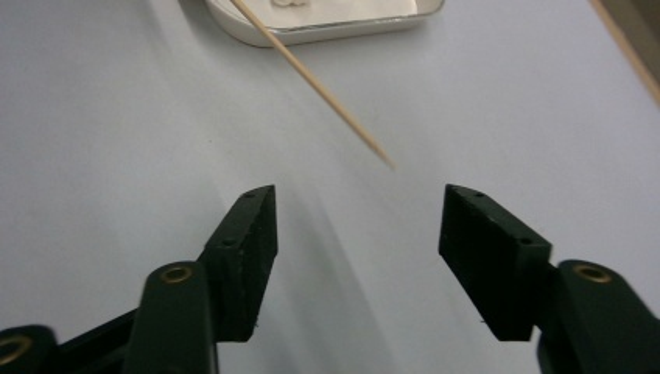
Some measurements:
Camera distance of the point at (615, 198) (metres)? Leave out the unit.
0.249
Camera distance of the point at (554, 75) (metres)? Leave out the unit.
0.273
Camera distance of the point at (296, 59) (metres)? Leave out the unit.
0.164
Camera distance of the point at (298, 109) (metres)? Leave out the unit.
0.159
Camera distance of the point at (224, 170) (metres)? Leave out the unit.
0.135
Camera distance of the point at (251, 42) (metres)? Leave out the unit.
0.157
